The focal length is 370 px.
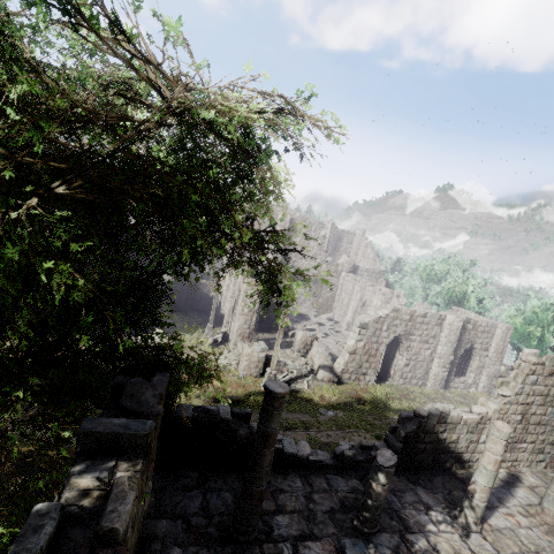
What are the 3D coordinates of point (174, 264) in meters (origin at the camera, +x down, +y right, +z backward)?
(-0.19, -1.81, -6.87)

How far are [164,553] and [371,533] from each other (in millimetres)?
6175

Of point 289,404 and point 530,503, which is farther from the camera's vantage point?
point 289,404

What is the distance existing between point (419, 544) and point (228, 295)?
1023 inches

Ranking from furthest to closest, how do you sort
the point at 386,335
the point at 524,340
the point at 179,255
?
1. the point at 524,340
2. the point at 386,335
3. the point at 179,255

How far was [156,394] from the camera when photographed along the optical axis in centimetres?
571

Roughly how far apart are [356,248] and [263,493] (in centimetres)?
4806

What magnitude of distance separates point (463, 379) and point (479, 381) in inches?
62.2

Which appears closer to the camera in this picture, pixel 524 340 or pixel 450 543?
pixel 450 543

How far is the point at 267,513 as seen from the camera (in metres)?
9.75

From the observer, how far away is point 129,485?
12.2ft

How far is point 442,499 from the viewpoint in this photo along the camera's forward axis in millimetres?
11381

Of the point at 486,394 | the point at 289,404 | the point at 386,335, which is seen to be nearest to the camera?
the point at 289,404

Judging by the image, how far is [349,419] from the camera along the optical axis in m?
19.5

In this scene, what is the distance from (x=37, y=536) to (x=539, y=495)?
16.0 meters

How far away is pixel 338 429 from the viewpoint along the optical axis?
727 inches

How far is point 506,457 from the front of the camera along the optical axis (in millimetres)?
13593

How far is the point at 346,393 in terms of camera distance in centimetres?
2331

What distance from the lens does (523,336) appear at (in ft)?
104

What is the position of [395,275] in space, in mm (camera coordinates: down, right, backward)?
(42, 21176, -63476)

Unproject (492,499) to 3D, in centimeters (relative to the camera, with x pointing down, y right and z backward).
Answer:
(775, 748, -1172)

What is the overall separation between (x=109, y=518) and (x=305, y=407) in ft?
59.6

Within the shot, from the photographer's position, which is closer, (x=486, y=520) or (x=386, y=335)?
(x=486, y=520)
